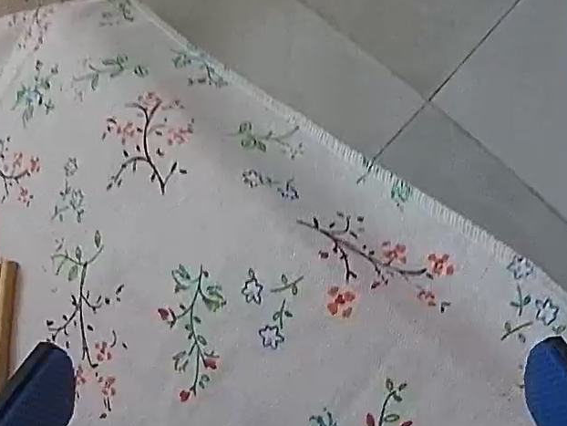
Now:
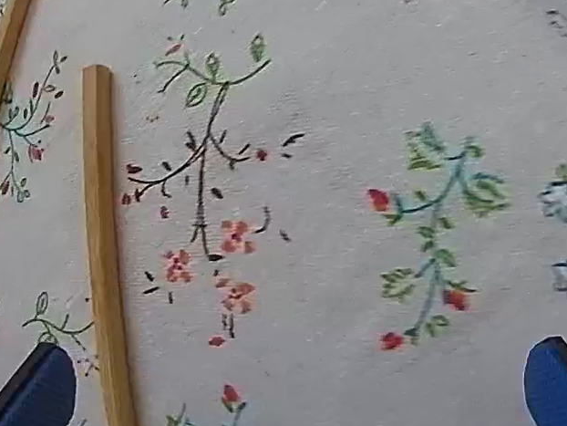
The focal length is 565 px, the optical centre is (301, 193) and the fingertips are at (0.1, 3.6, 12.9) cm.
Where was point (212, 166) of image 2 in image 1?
[85, 313]
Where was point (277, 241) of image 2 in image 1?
[121, 349]
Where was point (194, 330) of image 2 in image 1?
[91, 412]
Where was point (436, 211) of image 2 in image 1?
[191, 314]
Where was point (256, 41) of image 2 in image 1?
[96, 235]
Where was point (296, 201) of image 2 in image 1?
[126, 324]
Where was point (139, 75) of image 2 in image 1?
[45, 266]
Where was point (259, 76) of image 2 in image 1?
[100, 255]
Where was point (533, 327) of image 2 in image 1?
[255, 372]
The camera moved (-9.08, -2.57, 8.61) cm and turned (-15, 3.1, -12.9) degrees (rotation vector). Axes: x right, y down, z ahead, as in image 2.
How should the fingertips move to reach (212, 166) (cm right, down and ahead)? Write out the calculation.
In image 1: (85, 313)
Lens distortion: too large to triangulate
Depth by eye ≈ 15.3 cm
Right of the camera = (x − centre x) × depth / focal length = (212 − 301) × 15.3 / 565 = -2.4 cm
Down from the camera = (y − centre y) × depth / focal length = (166 − 193) × 15.3 / 565 = -0.7 cm
From the fingertips = (right, down, depth) − fingertips = (-2.4, -0.7, 15.3) − (0.1, 3.6, 12.9) = (-2.5, -4.3, 2.4) cm
If I closed now, would that point be between the fingertips? no
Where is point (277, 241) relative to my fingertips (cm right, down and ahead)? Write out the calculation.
In image 1: (121, 349)
Lens distortion: too large to triangulate
Depth by eye ≈ 14.5 cm
Right of the camera = (x − centre x) × depth / focal length = (277 − 301) × 14.5 / 565 = -0.6 cm
Down from the camera = (y − centre y) × depth / focal length = (241 − 193) × 14.5 / 565 = 1.2 cm
From the fingertips = (right, down, depth) − fingertips = (-0.6, 1.2, 14.5) − (0.1, 3.6, 12.9) = (-0.7, -2.4, 1.6) cm
If I closed now, would that point be between the fingertips? no
